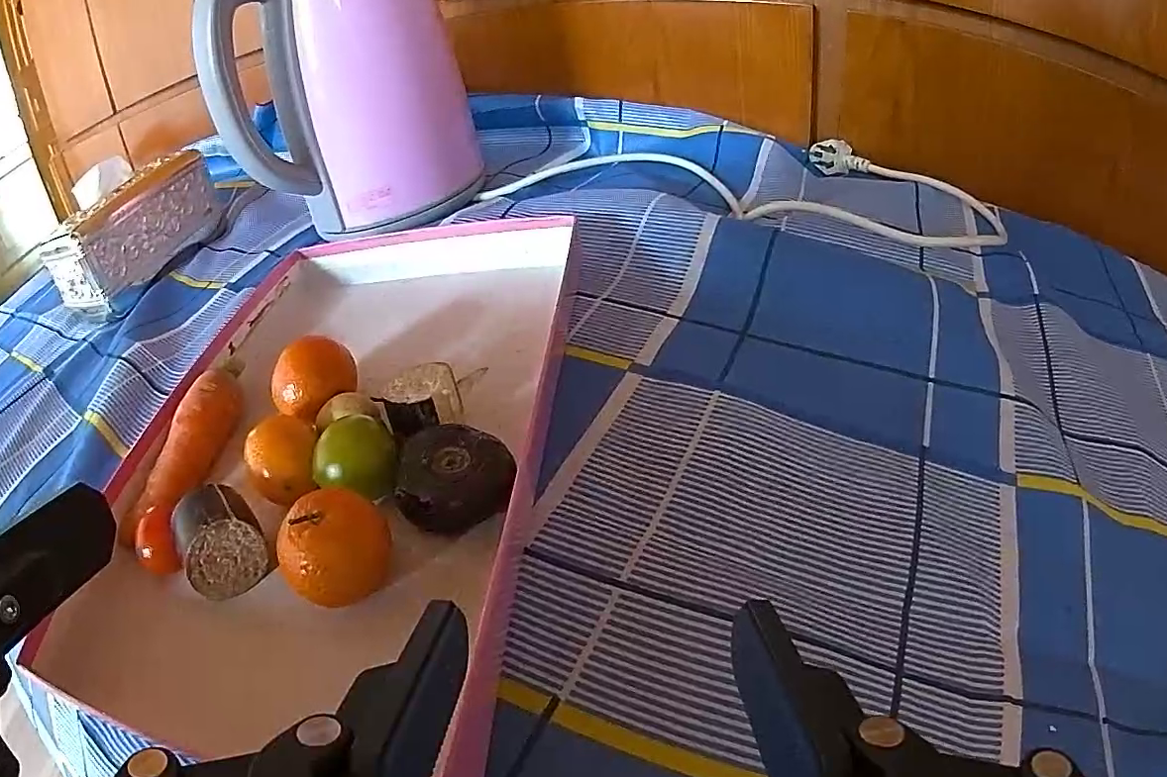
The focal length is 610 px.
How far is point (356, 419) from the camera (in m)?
0.21
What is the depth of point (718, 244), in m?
0.32
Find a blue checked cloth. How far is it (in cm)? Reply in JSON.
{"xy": [1026, 489], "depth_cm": 20.8}
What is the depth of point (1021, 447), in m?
0.22
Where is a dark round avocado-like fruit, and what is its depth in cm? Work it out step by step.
Position in the image: (454, 475)
Opposite edges: (444, 534), (466, 425)
Span in pixels = √((466 − 444)² + (534 − 425)²) = 111 px
Actual span ≈ 3.8 cm
Depth = focal length × actual span ÷ span in pixels = 610 × 3.8 ÷ 111 = 20.9 cm
